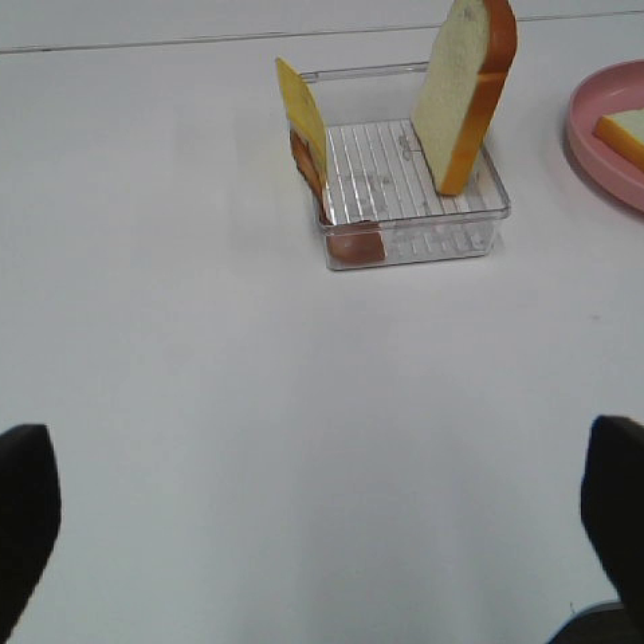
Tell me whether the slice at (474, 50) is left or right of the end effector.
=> right
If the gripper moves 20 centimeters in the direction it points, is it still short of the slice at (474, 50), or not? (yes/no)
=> yes
